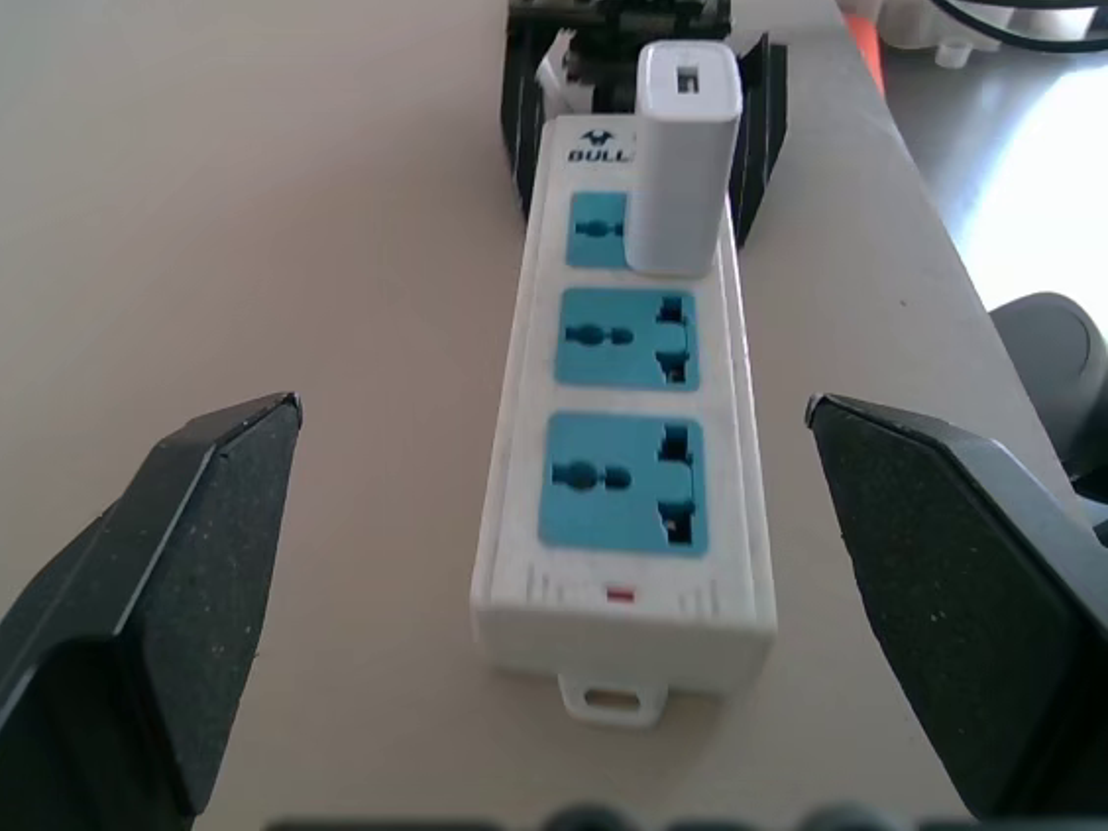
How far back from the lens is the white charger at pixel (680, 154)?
Maybe 6.5in.

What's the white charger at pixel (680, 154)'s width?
Roughly 0.8in.

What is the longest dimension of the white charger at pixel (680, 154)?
About 2.1in, I think.

